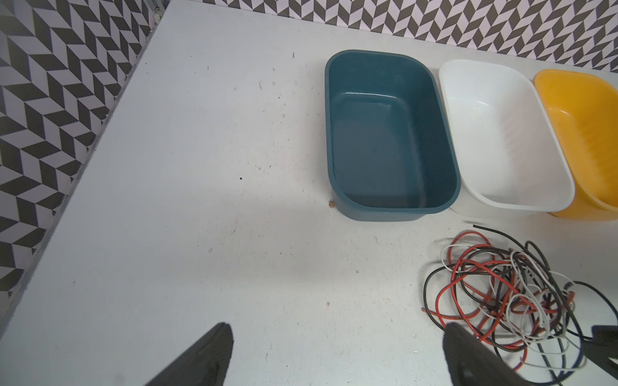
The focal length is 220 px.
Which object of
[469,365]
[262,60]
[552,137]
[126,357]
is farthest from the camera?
[262,60]

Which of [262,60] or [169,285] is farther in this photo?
[262,60]

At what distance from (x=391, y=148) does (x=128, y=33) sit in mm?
498

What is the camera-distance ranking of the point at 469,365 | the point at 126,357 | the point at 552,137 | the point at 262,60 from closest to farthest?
the point at 469,365 → the point at 126,357 → the point at 552,137 → the point at 262,60

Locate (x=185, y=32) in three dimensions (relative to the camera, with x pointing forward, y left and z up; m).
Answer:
(0.417, 0.283, 0.323)

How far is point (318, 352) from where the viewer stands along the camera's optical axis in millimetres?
242

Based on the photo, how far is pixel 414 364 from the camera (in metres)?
0.249

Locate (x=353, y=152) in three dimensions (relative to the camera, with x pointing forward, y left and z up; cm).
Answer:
(34.7, -3.7, 8.8)

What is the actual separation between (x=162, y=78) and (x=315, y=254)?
0.386m

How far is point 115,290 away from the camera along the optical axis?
23.9 cm

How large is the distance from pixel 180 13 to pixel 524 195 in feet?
2.327

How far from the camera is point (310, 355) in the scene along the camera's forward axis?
0.786ft

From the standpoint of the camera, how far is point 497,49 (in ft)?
1.686

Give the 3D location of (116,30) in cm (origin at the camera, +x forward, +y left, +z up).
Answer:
(36.3, 36.0, 28.3)

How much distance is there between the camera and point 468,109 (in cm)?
41.3

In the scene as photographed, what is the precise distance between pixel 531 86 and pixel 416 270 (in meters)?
0.340

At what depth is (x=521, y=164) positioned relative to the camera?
0.354m

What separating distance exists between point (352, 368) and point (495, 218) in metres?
0.282

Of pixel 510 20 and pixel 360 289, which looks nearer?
pixel 360 289

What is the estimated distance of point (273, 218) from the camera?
0.295 m

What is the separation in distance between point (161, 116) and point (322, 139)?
0.834 feet

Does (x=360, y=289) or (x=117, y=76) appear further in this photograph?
(x=117, y=76)

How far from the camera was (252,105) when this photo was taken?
1.203ft
